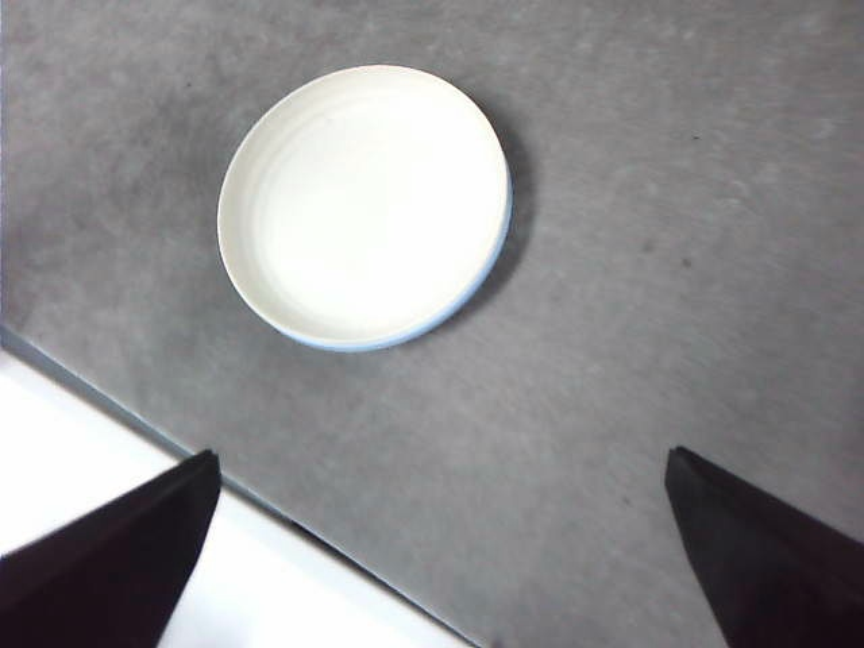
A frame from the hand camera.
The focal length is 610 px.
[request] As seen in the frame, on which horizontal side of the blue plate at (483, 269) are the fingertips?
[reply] left
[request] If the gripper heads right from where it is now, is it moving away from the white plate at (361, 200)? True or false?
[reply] true
